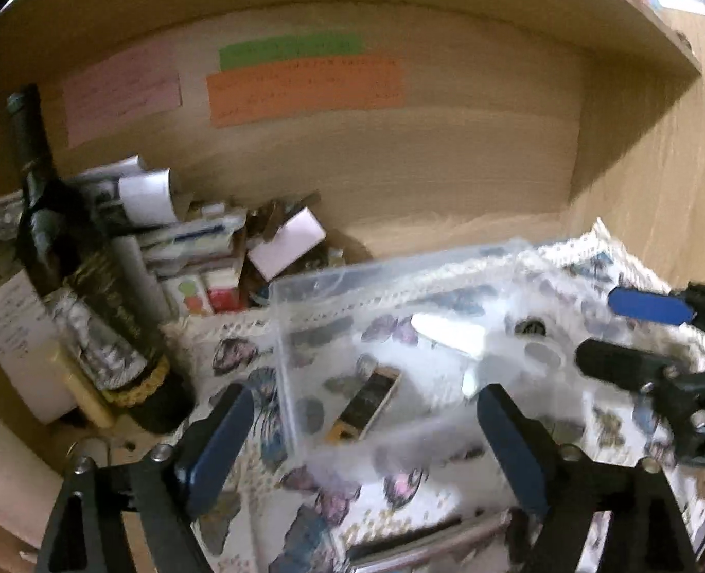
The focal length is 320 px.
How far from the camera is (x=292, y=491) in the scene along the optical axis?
7.05 inches

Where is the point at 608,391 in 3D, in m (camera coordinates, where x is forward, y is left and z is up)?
(0.212, -0.239, -0.095)

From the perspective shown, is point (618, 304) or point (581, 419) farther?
point (581, 419)

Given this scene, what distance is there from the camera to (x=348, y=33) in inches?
10.00

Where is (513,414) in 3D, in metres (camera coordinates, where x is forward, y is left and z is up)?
(0.084, -0.051, -0.040)

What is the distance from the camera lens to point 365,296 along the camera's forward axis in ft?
1.059

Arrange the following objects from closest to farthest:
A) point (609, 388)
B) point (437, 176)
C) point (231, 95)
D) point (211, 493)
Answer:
point (211, 493) < point (609, 388) < point (231, 95) < point (437, 176)

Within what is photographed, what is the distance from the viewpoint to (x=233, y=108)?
27.2cm

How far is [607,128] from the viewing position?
0.312 m

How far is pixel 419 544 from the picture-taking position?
143 mm

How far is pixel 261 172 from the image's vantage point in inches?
12.56

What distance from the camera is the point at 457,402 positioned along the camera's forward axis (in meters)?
0.231

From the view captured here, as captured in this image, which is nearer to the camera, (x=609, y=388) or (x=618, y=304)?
(x=618, y=304)

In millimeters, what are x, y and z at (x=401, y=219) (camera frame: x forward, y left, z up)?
(396, -62, 86)

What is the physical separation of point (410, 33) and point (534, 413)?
39.7cm

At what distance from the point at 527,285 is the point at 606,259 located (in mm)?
204

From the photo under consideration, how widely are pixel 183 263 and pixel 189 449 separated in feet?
0.631

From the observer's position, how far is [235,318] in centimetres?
27.4

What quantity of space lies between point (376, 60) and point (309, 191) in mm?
169

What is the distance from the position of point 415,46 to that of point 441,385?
1.161ft

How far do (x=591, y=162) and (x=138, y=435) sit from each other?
68.0 cm

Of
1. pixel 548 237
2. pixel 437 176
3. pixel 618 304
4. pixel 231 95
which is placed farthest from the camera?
pixel 548 237

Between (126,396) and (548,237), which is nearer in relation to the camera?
(126,396)
